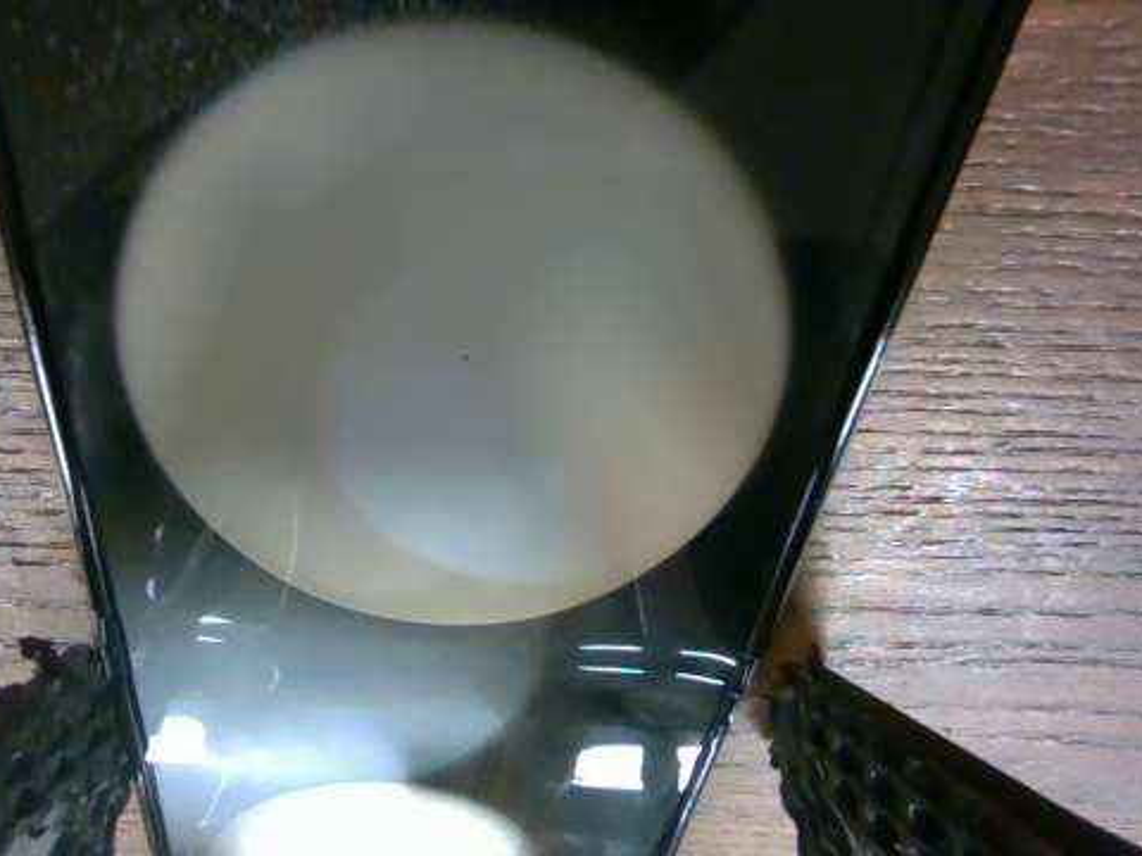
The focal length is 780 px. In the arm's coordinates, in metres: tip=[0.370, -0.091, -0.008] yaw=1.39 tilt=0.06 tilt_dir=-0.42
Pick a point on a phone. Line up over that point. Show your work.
Phone: pixel (322, 714)
Where the gripper would land: (462, 702)
Error right in the picture ≈ -0.016 m
Error up in the picture ≈ 0.001 m
Picture right, in the arm's axes = (cos(yaw), sin(yaw)) = (cos(1.39), sin(1.39)) = (0.180, 0.984)
Picture up, in the arm's axes = (-sin(yaw), cos(yaw)) = (-0.984, 0.180)
Move = error right × picture right + error up × picture up = -0.016 × (0.180, 0.984) + 0.001 × (-0.984, 0.180) = (-0.004, -0.016) m
Goal = tip + move = (0.370, -0.091) + (-0.004, -0.016) = (0.366, -0.107) m
Distance to move = √((-0.004)² + (-0.016)²) = 0.016 m
Lined up before the move (within 0.02 m)? 0.016 < 0.02, so yes
